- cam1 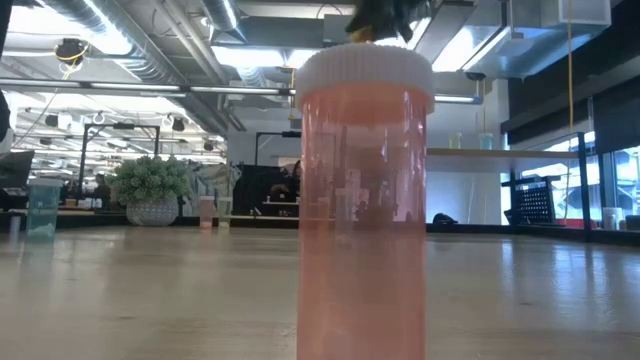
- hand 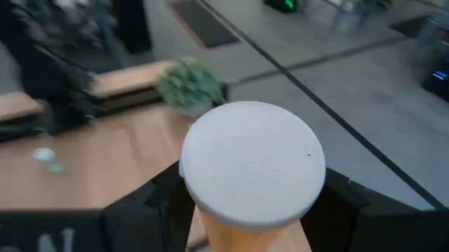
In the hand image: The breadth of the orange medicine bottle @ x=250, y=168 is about 4.8 centimetres.
